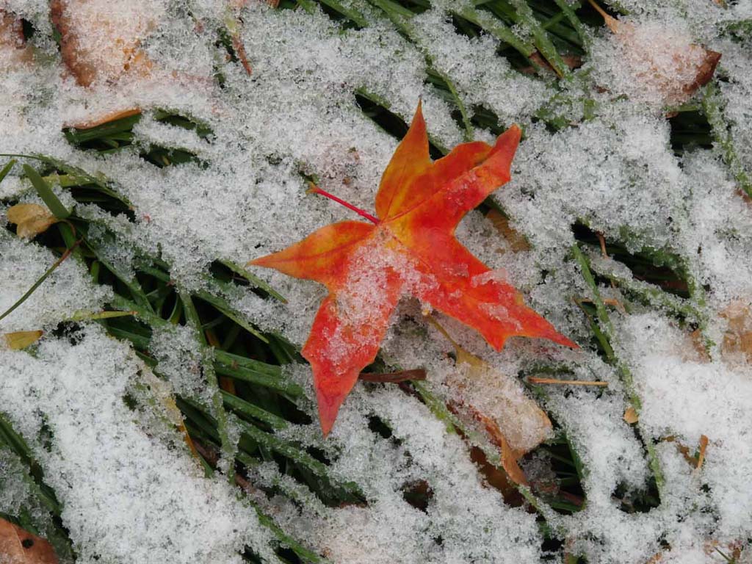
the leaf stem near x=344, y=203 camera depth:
26 centimetres
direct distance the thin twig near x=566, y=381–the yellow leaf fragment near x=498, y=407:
2 centimetres
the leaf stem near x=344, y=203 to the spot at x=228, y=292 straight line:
4 centimetres
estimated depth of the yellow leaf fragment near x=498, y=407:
27 centimetres
